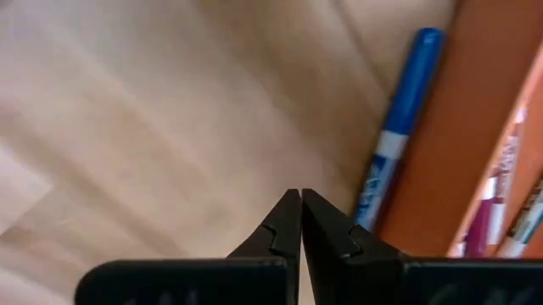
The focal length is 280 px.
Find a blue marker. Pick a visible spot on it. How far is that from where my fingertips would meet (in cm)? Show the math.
Where the fingertips would meet: pixel (303, 199), depth ≈ 10.9 cm
Blue marker: pixel (399, 119), depth ≈ 13.2 cm
Forward = object depth - fingertip depth = 13.2 - 10.9 = 2.3 cm
Right of the fingertips ≈ 4.8 cm
Down from the fingertips ≈ -3.5 cm
Straight-line distance = √(forward² + right² + down²) = √(2.3² + 4.8² + (-3.5)²) = 6.4 cm
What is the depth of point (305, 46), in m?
0.12
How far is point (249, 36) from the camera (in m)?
0.11
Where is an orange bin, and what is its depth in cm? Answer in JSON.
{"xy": [449, 127], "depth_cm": 11.4}
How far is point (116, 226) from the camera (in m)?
0.12
